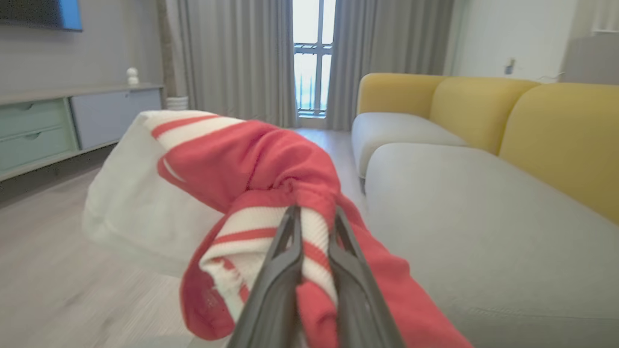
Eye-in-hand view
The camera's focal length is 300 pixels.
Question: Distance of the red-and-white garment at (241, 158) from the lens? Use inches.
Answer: That's 4.7 in.

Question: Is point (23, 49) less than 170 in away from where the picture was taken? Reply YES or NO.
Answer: YES

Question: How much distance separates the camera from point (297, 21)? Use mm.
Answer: Roughly 3427 mm from the viewpoint.

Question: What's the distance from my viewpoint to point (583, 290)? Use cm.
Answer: 45.4 cm from the camera.

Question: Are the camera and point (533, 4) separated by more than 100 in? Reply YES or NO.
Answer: NO

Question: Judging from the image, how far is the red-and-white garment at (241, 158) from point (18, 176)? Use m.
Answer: It comes to 2.397 m.

